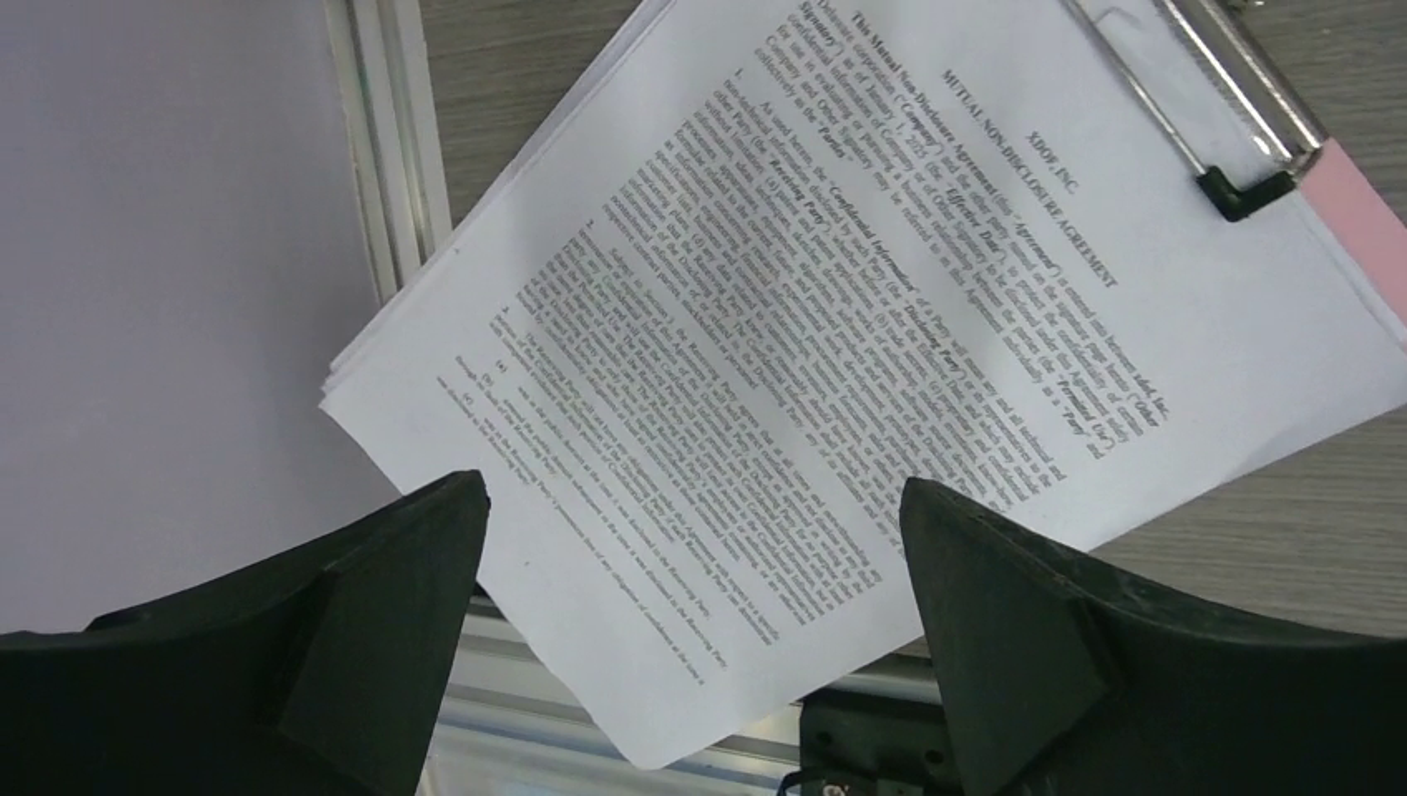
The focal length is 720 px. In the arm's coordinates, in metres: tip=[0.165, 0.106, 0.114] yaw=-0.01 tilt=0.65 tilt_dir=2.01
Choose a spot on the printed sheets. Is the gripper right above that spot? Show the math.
Printed sheets: at (797, 332)
Where the gripper would land: (786, 373)
Offset right in the picture ≈ 0.003 m
Offset up in the picture ≈ 0.014 m
Picture right, in the arm's axes = (cos(yaw), sin(yaw)) = (cos(-0.01), sin(-0.01)) = (1.000, -0.010)
Picture up, in the arm's axes = (-sin(yaw), cos(yaw)) = (0.010, 1.000)
Move = offset right * picture right + offset up * picture up = 0.003 * (1.000, -0.010) + 0.014 * (0.010, 1.000) = (0.003, 0.014) m
Target = tip + move = (0.165, 0.106) + (0.003, 0.014) = (0.168, 0.120) m
Length of the move = sqrt(0.003^2 + 0.014^2) = 0.014 m
Lined up (within 0.02 m)? 0.014 < 0.02, so yes
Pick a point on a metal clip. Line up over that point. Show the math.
Metal clip: at (1258, 93)
Where the gripper would land: (786, 373)
Offset right in the picture ≈ 0.118 m
Offset up in the picture ≈ 0.084 m
Picture right, in the arm's axes = (cos(yaw), sin(yaw)) = (cos(-0.01), sin(-0.01)) = (1.000, -0.010)
Picture up, in the arm's axes = (-sin(yaw), cos(yaw)) = (0.010, 1.000)
Move = offset right * picture right + offset up * picture up = 0.118 * (1.000, -0.010) + 0.084 * (0.010, 1.000) = (0.119, 0.083) m
Target = tip + move = (0.165, 0.106) + (0.119, 0.083) = (0.284, 0.189) m
Length of the move = sqrt(0.119^2 + 0.083^2) = 0.145 m
Lined up before the move (within 0.02 m)? 0.145 >= 0.02, so no
